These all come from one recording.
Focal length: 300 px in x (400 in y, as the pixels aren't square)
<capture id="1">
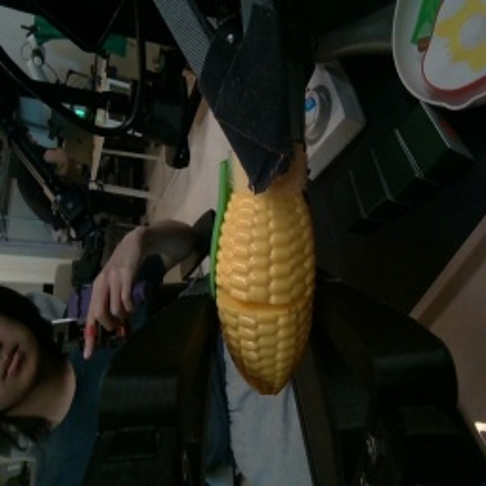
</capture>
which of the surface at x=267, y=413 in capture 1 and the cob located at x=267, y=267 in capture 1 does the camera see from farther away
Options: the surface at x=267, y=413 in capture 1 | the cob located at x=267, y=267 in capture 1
the surface at x=267, y=413 in capture 1
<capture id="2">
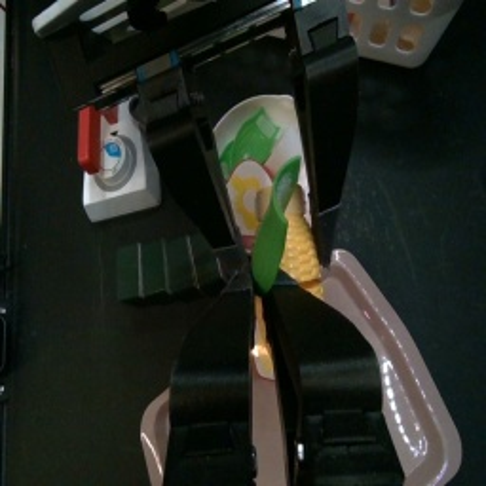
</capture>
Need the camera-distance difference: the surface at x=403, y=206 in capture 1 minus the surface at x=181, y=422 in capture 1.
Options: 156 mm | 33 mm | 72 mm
156 mm
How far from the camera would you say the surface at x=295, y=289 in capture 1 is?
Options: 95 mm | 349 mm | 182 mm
95 mm
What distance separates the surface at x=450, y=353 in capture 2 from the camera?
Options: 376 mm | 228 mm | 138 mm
228 mm
